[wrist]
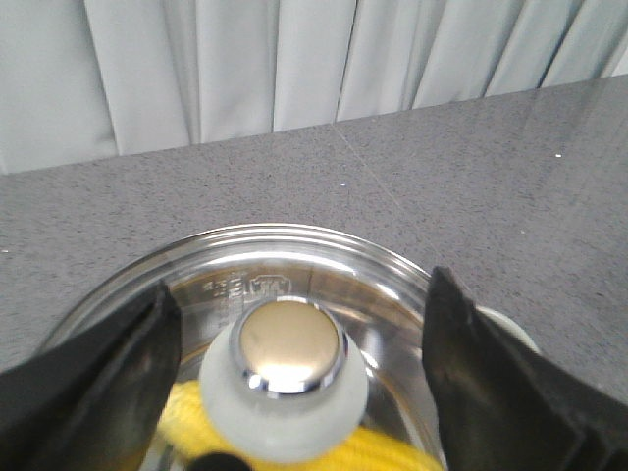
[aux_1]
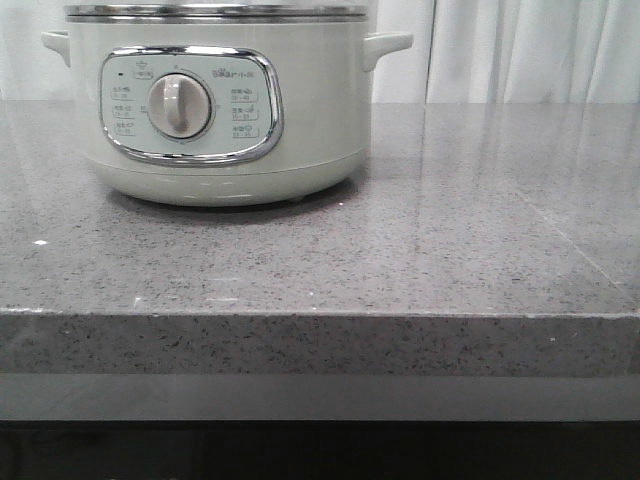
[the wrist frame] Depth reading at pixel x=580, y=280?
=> The camera is 48.6 cm from pixel x=580, y=280.
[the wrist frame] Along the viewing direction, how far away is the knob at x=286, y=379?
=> It's roughly 17.1 cm from the lens.
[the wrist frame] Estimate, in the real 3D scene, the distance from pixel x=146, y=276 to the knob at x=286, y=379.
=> roughly 13.3 cm
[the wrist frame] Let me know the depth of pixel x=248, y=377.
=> Its depth is about 17.2 cm.
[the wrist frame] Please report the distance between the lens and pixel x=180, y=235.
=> Approximately 47.8 cm.
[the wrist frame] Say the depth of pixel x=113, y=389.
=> The camera is 8.0 cm from pixel x=113, y=389.
